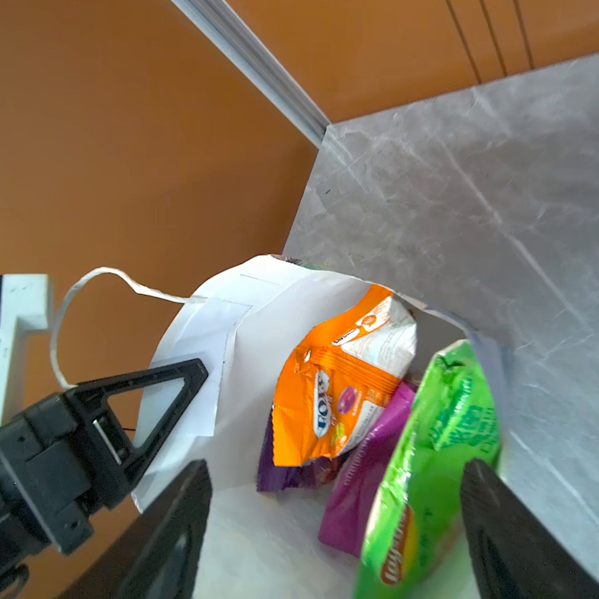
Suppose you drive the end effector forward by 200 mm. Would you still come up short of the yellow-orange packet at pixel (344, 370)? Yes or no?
No.

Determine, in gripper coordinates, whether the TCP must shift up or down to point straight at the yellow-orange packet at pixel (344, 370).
Down.

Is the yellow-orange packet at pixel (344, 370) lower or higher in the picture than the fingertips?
Higher.

